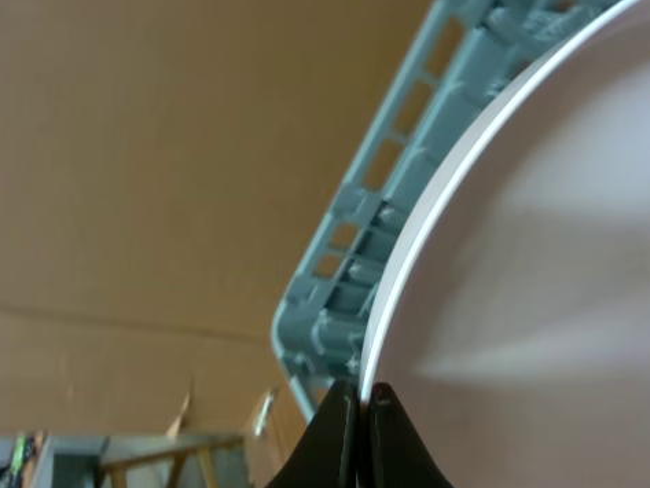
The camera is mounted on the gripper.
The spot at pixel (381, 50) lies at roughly 16.4 in from the camera.
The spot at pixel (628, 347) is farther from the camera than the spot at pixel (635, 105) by 1.3 in.
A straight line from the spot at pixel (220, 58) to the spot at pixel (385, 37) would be 6.0 in long.
